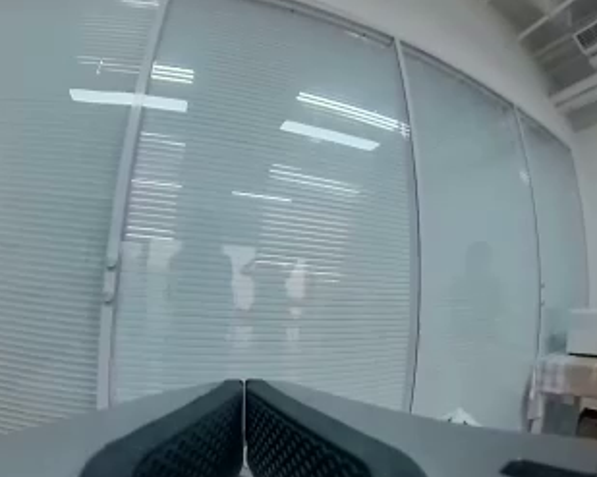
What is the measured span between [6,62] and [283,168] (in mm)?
1046

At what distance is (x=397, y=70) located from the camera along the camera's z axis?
126.1 cm

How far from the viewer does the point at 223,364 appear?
79.6 centimetres

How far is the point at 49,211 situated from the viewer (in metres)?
0.634

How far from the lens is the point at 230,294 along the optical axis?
0.833 m

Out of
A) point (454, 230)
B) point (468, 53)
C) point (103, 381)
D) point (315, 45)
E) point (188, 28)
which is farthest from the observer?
point (468, 53)

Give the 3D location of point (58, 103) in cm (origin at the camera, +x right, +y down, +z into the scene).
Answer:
(-72.6, -43.5, 66.7)

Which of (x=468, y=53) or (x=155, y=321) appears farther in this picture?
(x=468, y=53)

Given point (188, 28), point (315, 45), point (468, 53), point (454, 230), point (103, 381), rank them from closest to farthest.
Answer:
point (103, 381) < point (188, 28) < point (315, 45) < point (454, 230) < point (468, 53)

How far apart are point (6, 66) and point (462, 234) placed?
1907mm

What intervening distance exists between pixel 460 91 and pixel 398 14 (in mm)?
526

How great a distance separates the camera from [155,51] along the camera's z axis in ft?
2.684

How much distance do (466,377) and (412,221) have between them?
770 millimetres

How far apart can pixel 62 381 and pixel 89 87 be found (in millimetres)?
909

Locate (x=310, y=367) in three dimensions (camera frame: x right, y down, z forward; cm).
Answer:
(4.7, 42.0, 91.0)

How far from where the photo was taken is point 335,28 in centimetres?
115.7

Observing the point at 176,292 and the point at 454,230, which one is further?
the point at 454,230

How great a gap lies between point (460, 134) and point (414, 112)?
31.7cm

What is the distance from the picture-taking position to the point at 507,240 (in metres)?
1.427

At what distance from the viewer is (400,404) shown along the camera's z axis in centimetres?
105.1

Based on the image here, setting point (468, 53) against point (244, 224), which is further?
point (468, 53)

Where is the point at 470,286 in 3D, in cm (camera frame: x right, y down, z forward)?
(78.1, 21.3, 126.1)

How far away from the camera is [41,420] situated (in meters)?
0.545
